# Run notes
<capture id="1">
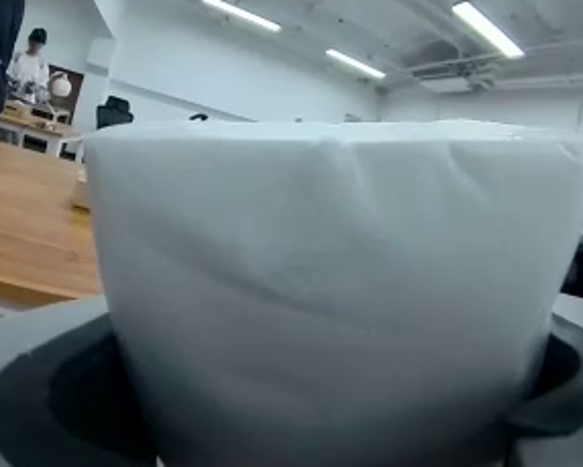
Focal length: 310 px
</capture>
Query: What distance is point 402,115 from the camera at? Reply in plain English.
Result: The depth of point 402,115 is 598 cm.
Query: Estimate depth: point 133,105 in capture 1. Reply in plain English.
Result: The distance from the camera to point 133,105 in capture 1 is 472 cm.
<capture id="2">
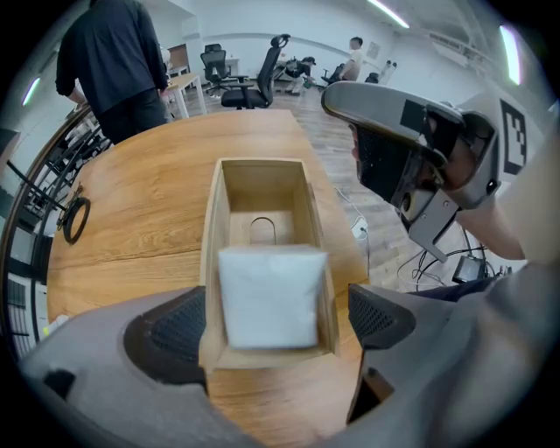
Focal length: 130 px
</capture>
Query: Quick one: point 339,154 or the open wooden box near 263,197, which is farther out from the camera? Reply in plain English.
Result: Of the open wooden box near 263,197 and point 339,154, the more remote from the camera is point 339,154.
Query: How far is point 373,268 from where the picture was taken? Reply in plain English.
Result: Looking through the camera, point 373,268 is about 101 cm away.
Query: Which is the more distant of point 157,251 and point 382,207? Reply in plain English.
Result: Of point 157,251 and point 382,207, the one farther from the camera is point 382,207.
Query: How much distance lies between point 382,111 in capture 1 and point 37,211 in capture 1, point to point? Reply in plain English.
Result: The direct distance between point 382,111 in capture 1 and point 37,211 in capture 1 works out to 696 cm.
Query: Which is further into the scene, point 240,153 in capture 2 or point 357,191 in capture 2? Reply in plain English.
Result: Out of point 240,153 in capture 2 and point 357,191 in capture 2, the one further from the camera is point 357,191 in capture 2.
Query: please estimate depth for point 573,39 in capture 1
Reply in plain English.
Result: The depth of point 573,39 in capture 1 is 264 cm.
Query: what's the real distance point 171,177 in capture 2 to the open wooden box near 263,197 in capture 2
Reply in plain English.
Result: Taking depth into account, point 171,177 in capture 2 and the open wooden box near 263,197 in capture 2 are 21 cm apart.
